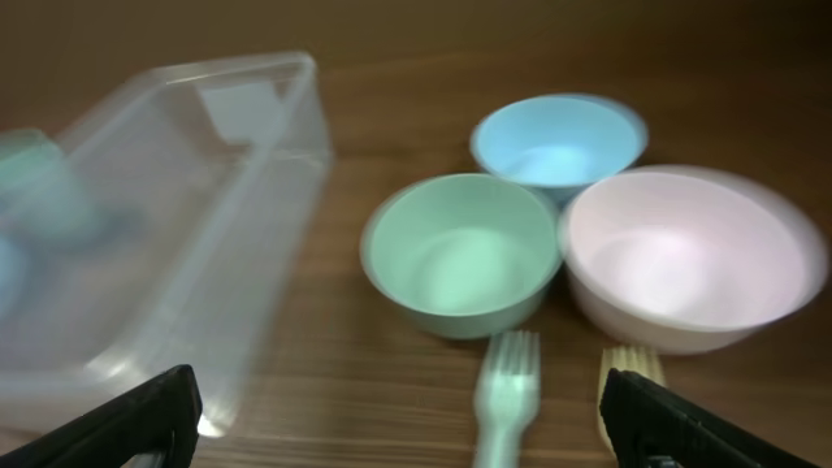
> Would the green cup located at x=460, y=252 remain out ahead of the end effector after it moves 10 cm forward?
Yes.
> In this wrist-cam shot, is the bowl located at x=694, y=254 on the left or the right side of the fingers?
right
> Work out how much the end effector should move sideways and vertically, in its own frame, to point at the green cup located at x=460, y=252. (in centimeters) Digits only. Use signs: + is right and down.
[+3.4, +7.2]
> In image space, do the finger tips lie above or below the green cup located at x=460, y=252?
Below.
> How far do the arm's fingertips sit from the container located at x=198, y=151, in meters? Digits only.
0.436
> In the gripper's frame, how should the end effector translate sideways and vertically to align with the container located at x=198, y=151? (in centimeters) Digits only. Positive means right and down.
[-23.0, +3.6]
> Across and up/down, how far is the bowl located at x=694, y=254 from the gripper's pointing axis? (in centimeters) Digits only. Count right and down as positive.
[+18.4, +5.6]
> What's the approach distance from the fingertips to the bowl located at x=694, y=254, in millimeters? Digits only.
173
